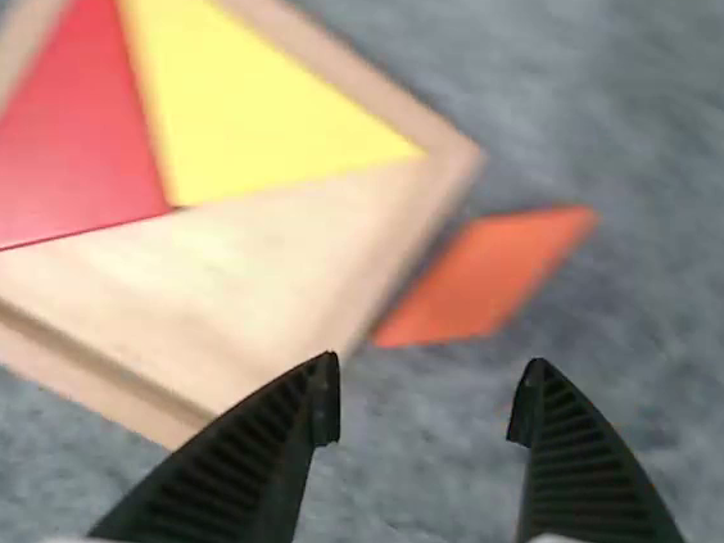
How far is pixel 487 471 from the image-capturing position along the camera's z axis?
0.657ft

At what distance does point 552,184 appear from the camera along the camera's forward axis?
0.183 meters

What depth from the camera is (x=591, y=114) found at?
0.590ft

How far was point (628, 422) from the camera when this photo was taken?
20.3 cm

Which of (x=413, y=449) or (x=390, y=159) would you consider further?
(x=413, y=449)

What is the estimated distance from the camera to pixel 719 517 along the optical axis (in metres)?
0.215

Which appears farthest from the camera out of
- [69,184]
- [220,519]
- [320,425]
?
[69,184]

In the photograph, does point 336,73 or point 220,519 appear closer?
point 220,519

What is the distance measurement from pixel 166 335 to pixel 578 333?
5.22 inches

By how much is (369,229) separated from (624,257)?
0.280 feet

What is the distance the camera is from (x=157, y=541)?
0.077 m

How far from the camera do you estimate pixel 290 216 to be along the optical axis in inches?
6.83

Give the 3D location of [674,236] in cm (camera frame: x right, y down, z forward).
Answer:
(10.2, -1.1, 19.1)

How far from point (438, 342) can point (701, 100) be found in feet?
0.364

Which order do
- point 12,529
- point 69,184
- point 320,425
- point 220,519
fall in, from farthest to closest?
point 12,529 > point 69,184 > point 320,425 > point 220,519

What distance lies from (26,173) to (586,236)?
16.6 cm

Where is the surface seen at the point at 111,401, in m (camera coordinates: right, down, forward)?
(-0.075, 0.039, 0.175)

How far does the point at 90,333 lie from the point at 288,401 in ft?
0.301

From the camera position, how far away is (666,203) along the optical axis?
0.188 m

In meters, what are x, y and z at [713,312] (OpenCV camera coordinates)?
(0.119, 0.014, 0.198)

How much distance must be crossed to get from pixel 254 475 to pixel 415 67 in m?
0.127

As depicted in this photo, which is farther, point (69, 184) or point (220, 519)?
point (69, 184)

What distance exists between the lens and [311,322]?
0.589 feet
